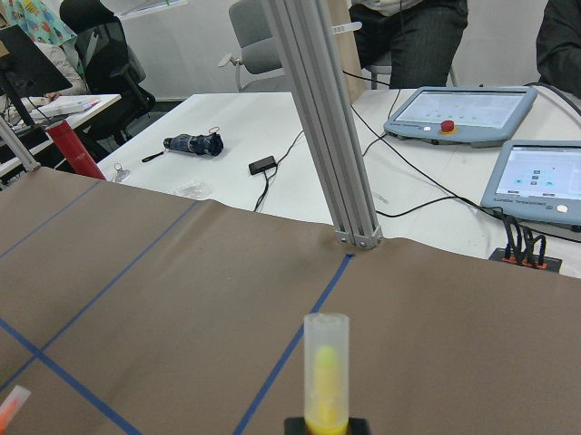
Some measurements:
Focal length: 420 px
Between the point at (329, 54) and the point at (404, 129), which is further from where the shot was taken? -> the point at (404, 129)
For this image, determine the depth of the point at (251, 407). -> 495 mm
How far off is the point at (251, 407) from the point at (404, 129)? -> 748 mm
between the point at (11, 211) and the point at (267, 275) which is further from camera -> the point at (11, 211)
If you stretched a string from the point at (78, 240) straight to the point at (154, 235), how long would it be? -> 210 mm
